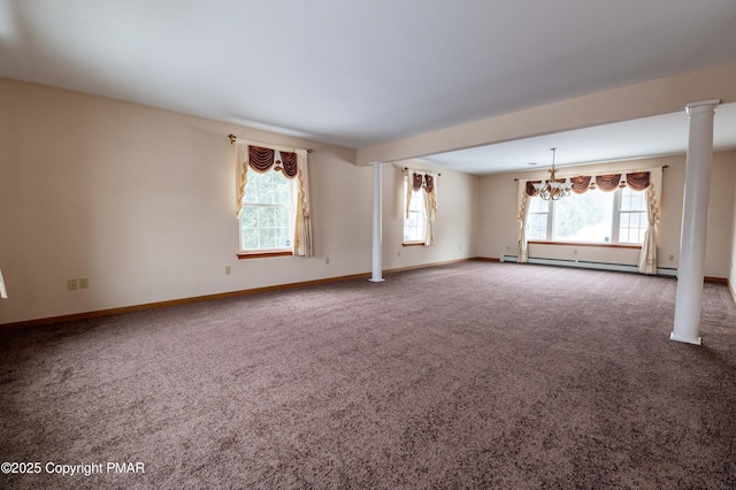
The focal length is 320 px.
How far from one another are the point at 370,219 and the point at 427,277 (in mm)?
1656

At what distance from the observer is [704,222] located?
2.90 metres

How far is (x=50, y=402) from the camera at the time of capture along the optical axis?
195 centimetres

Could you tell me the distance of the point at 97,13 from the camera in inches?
85.1

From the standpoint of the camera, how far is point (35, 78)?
10.4 feet

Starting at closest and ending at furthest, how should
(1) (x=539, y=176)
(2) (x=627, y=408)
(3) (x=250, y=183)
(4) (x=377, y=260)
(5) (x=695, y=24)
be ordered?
(2) (x=627, y=408), (5) (x=695, y=24), (3) (x=250, y=183), (4) (x=377, y=260), (1) (x=539, y=176)

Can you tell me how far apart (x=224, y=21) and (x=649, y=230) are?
8.31 metres

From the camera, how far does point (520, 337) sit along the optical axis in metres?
3.05

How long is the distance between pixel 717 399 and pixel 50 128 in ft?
20.3

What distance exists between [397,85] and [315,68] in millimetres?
863

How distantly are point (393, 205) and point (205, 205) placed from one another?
3.88 m

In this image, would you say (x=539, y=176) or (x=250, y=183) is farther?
(x=539, y=176)

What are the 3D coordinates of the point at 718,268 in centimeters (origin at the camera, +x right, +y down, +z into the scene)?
(668, 45, 603)

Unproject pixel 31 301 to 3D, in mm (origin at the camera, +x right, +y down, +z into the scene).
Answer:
(-3552, 601, 3334)

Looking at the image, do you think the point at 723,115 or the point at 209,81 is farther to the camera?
the point at 723,115

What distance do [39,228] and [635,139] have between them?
27.1 ft

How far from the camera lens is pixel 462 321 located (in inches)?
139

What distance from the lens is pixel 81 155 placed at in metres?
3.54

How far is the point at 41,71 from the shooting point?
3.02 m

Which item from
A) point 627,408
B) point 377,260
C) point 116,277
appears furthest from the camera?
point 377,260

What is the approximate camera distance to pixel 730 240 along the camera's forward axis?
5812mm

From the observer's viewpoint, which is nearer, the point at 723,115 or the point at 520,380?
the point at 520,380

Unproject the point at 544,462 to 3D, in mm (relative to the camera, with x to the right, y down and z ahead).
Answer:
(813, 1004, 1454)
